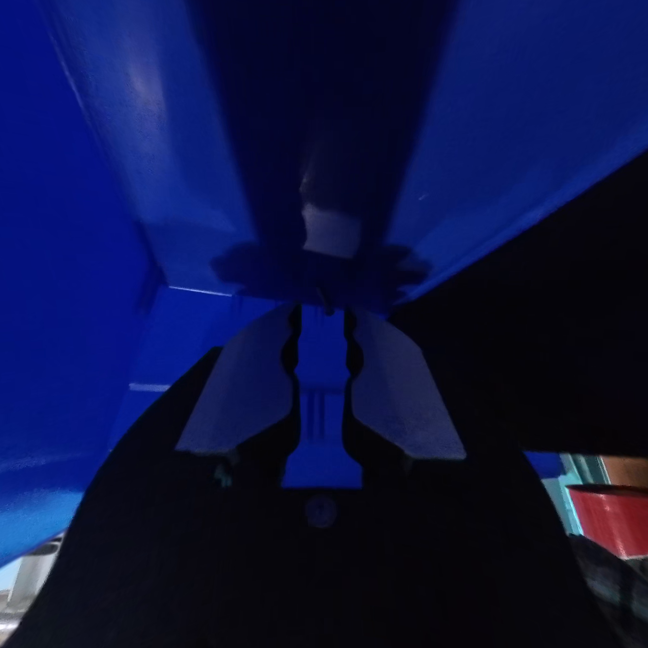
what depth is the red container near column 610, row 515 at 11.0 inches
Which object has the greater depth, the point at column 622, row 530 or the saturated blue bin near column 105, row 210? the point at column 622, row 530
Could you estimate how far the point at column 155, row 241 is from the camera? 4.2 inches
Say which is more distant from the camera: the point at column 349, row 203 or the point at column 636, row 636. the point at column 636, row 636
does the point at column 478, row 451 exceed 1.1 inches in distance from the camera yes
What distance is there between the red container near column 610, row 515 and the saturated blue bin near column 105, row 210? 18.6 inches
What distance separates the point at column 636, row 467 from the camera? 13.3 inches
What's the depth to the point at column 253, row 234? 4.1 inches
